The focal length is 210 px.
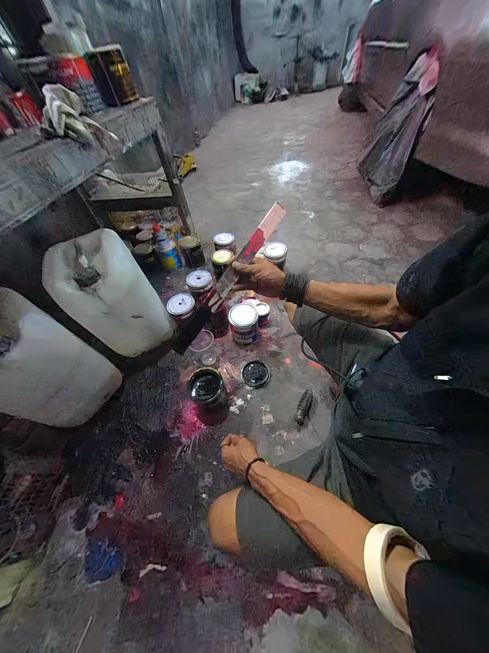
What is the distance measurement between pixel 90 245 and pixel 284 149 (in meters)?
2.337

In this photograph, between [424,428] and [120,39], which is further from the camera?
[120,39]

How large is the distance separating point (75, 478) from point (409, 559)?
80.0 cm

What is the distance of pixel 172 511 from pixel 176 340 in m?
0.525

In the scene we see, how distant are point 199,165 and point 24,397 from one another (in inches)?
86.79

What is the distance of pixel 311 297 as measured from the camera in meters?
0.473

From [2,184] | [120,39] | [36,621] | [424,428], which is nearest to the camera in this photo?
[424,428]

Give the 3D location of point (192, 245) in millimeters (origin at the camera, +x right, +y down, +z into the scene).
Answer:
(-270, -417, 1075)

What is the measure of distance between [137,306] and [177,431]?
420mm

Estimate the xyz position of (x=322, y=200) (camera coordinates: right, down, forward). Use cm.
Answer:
(56.1, -90.2, 149.7)

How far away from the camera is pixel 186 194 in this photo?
1588 mm

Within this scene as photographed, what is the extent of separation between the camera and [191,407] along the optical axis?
2.318 ft

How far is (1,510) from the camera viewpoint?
0.511 m

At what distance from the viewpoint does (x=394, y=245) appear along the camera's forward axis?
115.2 centimetres

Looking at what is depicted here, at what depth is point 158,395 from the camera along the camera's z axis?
29.42 inches

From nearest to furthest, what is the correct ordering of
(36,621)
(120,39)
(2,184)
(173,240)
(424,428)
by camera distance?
(424,428)
(2,184)
(36,621)
(173,240)
(120,39)

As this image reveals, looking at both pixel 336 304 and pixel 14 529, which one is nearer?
pixel 336 304

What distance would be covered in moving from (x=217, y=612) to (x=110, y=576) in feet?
0.873

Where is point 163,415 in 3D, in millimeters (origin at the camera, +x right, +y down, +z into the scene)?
(-272, 301, 702)

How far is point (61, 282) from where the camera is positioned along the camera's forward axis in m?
0.546

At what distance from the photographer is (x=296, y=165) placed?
191.7 cm

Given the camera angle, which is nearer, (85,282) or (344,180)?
(85,282)

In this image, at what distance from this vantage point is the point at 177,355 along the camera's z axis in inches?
32.37
